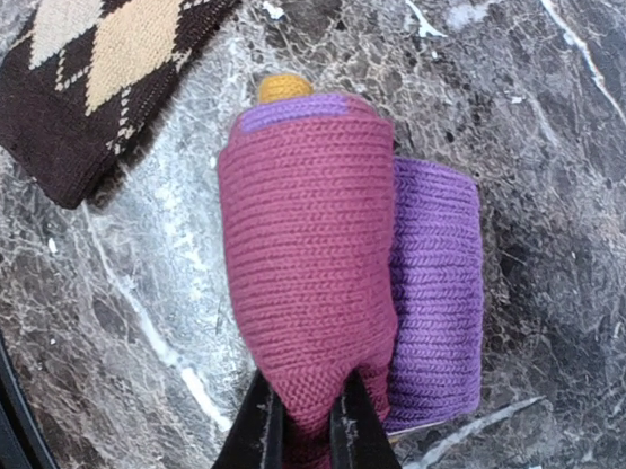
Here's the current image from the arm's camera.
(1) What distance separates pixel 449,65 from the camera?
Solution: About 10.3 centimeters from the camera.
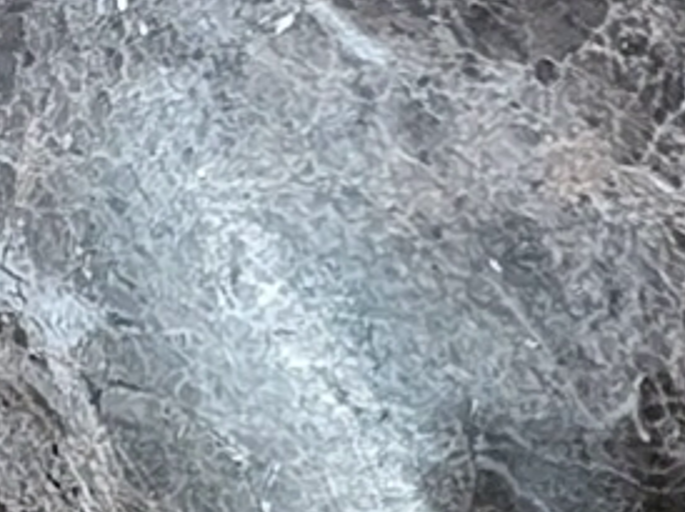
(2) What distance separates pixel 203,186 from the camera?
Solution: About 13.9 centimeters from the camera.
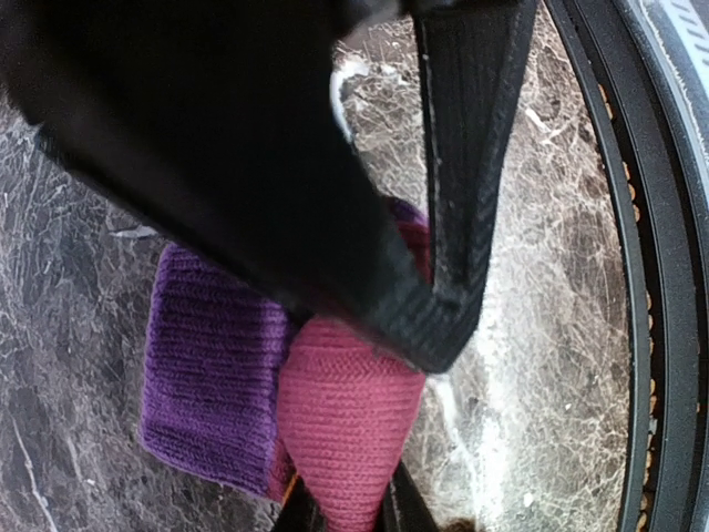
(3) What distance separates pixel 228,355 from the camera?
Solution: About 9.4 centimeters from the camera.
